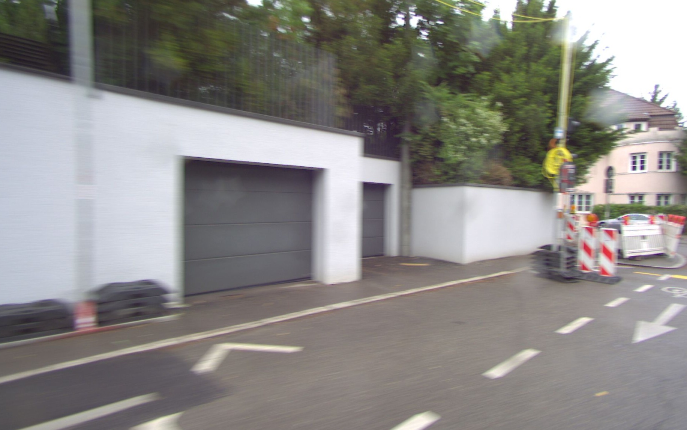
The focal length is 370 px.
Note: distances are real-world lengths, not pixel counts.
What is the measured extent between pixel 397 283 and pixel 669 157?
32.4 m

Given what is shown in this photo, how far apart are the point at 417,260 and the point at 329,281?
4482mm

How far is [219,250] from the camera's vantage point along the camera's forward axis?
19.9 feet

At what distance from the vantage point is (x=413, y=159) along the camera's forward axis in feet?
36.9

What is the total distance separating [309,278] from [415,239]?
4.81 metres

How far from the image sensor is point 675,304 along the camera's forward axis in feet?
20.1

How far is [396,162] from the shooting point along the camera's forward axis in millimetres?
11049

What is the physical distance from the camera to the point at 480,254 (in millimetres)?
10403

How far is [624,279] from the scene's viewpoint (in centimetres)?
797

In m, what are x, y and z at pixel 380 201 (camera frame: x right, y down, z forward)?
(1.12, -0.39, 11.10)

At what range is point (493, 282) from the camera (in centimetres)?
747

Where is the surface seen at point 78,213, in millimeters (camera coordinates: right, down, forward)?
(-2999, -22, 4259)

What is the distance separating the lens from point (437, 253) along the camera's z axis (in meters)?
10.4

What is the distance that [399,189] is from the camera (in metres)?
10.9

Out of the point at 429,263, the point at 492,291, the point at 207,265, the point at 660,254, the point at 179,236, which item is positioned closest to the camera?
the point at 179,236

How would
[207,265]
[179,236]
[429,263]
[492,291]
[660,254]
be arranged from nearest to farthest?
[179,236] < [207,265] < [492,291] < [429,263] < [660,254]

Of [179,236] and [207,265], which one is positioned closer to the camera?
[179,236]

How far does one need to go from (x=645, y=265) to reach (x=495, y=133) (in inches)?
216

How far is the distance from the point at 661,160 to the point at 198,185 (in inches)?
1385

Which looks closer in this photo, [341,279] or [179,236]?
[179,236]

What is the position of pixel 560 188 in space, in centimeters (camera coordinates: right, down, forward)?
(486, -57, 817)

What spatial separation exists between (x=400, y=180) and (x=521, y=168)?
3.91 meters

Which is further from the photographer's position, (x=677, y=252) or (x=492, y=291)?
(x=677, y=252)
